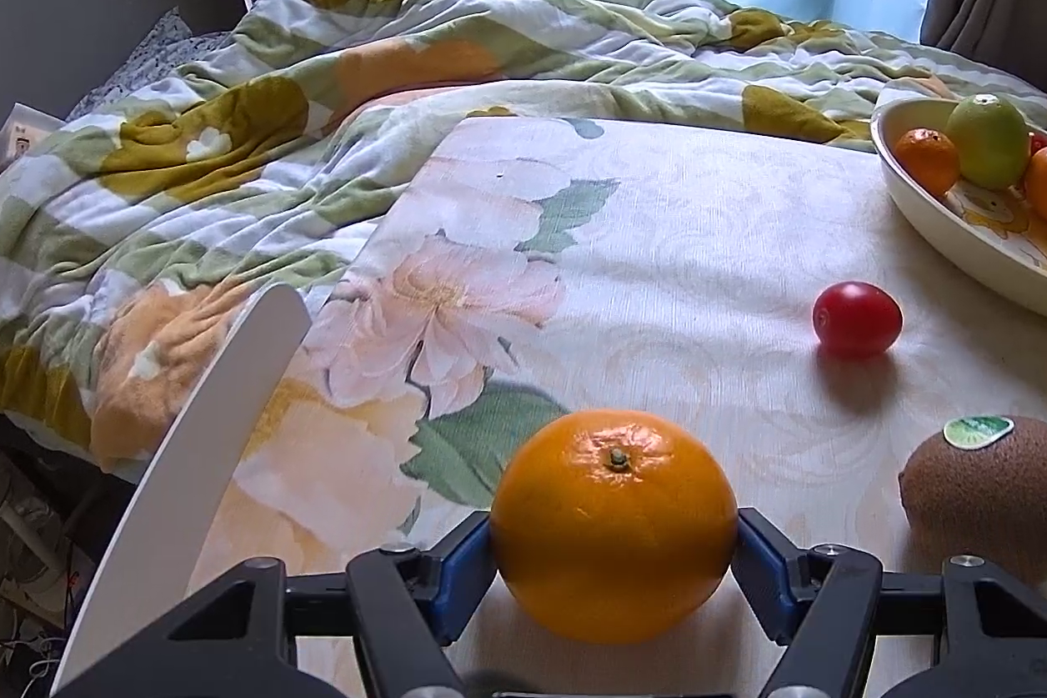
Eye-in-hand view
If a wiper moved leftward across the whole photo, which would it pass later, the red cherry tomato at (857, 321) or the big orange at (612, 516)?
the big orange
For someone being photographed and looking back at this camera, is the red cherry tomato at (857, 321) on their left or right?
left
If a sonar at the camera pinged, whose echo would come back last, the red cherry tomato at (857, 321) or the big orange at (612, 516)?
the red cherry tomato
